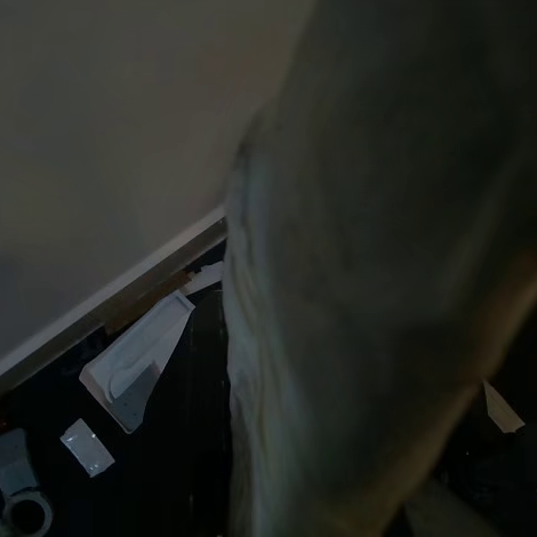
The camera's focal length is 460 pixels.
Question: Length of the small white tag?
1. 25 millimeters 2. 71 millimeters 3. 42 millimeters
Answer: 2. 71 millimeters

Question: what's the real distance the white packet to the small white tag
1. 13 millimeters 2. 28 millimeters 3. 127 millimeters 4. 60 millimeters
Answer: 3. 127 millimeters

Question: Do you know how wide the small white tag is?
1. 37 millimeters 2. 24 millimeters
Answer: 1. 37 millimeters

